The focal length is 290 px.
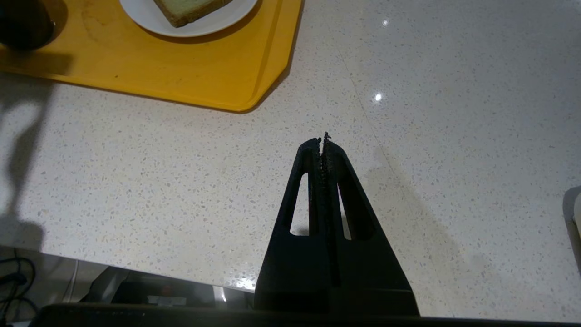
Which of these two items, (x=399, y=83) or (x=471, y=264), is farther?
(x=399, y=83)

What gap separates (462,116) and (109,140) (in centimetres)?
42.0

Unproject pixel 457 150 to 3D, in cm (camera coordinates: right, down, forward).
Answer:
(19.2, -1.4, 33.5)

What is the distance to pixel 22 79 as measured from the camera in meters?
0.364

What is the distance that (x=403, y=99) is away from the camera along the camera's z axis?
1.192 ft

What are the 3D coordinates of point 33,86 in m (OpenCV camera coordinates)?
(-0.320, -0.094, 0.361)

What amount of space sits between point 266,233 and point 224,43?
0.254 m

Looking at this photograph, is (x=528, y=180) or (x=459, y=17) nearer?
(x=528, y=180)

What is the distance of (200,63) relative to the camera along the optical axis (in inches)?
14.85

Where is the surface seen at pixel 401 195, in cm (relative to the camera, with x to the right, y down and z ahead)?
(12.1, 3.6, 32.0)

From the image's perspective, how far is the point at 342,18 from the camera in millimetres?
417

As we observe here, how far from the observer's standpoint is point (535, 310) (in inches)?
10.95

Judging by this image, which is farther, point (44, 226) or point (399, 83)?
point (399, 83)

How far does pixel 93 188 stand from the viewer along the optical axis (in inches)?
12.53

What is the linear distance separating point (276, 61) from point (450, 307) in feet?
1.096

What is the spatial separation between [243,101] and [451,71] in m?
0.269

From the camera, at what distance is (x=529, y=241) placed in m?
0.301

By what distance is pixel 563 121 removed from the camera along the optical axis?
35.1 cm

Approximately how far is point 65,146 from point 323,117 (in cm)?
30.3

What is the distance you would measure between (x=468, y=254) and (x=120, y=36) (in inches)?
19.50

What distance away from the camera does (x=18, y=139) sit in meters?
0.336
